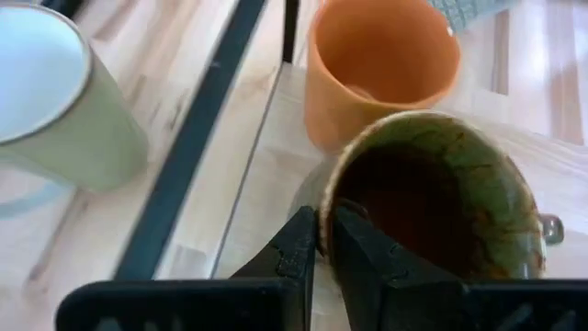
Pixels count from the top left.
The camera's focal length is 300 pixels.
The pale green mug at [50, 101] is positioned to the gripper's left.
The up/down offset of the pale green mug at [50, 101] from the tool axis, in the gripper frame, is 3.5 cm up.
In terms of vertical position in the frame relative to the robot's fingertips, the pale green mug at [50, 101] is further up.
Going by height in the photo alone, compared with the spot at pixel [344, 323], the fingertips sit higher.
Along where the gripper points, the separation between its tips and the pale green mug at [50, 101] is 6.1 cm.
